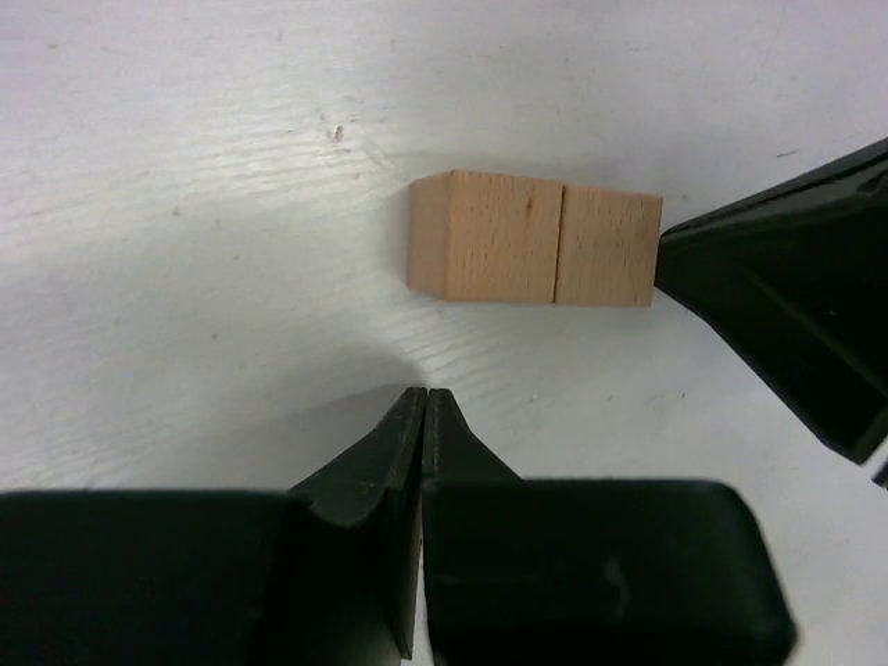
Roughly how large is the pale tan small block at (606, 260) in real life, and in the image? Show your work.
Real size ≈ 3.0 cm
Endpoints: (602, 306), (613, 190)
Size in pixels = √((613 − 602)² + (306 − 190)²) = 117 px
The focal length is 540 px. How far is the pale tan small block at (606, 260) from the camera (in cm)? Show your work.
Depth = focal length × real size / size in pixels = 540 × 3.0 / 117 = 13.8 cm
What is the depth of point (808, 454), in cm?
24.3
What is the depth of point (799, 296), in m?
0.128
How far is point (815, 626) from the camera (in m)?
0.265
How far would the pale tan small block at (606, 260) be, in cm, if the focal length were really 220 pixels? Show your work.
Depth = focal length × real size / size in pixels = 220 × 3.0 / 117 = 5.6 cm
